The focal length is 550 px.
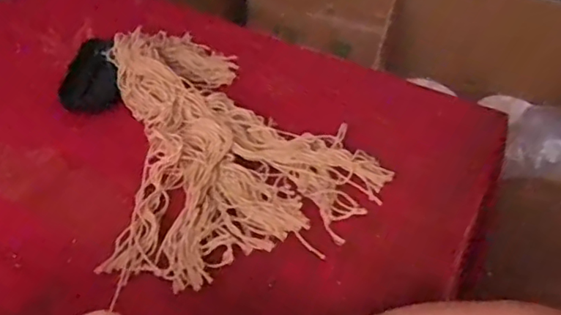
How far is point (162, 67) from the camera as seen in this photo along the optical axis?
21.25 inches

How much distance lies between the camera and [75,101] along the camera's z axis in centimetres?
61.9

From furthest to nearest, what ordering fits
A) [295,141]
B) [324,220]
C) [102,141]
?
1. [102,141]
2. [295,141]
3. [324,220]

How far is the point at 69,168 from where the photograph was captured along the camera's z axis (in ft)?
2.083

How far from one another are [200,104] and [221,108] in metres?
0.021

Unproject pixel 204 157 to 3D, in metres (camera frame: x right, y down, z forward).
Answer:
(-0.068, 0.000, 0.494)

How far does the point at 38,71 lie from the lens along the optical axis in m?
0.644

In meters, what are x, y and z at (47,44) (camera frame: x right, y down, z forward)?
(-0.272, -0.132, 0.643)

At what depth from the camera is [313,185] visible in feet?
1.603

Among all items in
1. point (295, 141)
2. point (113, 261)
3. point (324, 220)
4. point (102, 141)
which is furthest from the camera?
point (102, 141)

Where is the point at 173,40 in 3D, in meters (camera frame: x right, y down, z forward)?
(-0.124, -0.135, 0.638)

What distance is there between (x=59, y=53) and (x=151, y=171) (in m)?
0.250

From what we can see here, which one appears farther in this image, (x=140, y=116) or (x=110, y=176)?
(x=110, y=176)

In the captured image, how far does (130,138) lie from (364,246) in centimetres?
31.1

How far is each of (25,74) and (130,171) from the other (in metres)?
0.172

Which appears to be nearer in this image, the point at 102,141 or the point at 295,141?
the point at 295,141

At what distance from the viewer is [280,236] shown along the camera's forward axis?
1.476ft

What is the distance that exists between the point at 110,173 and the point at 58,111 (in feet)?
0.310

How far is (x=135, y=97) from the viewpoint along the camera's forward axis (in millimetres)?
546

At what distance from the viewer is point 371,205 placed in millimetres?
481

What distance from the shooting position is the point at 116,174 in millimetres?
635

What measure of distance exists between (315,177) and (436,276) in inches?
5.19

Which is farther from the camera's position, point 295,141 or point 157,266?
point 295,141
